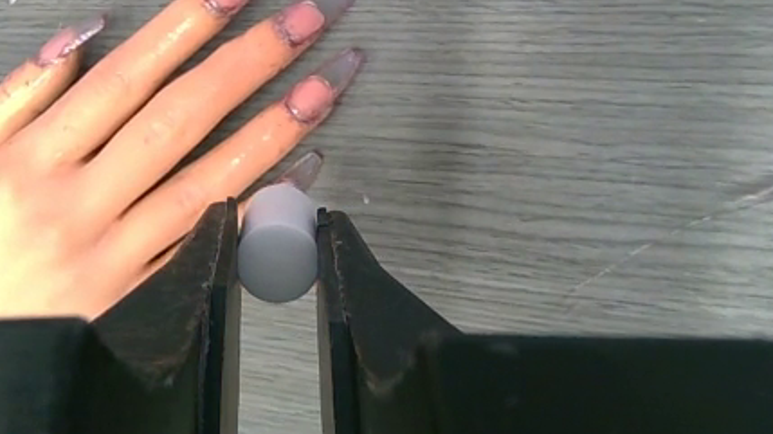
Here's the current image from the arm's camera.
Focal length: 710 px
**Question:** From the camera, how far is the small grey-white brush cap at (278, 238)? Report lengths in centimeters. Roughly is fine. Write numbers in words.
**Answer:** Twelve centimetres

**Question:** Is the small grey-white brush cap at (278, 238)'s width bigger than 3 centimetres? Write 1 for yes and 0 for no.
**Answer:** 0

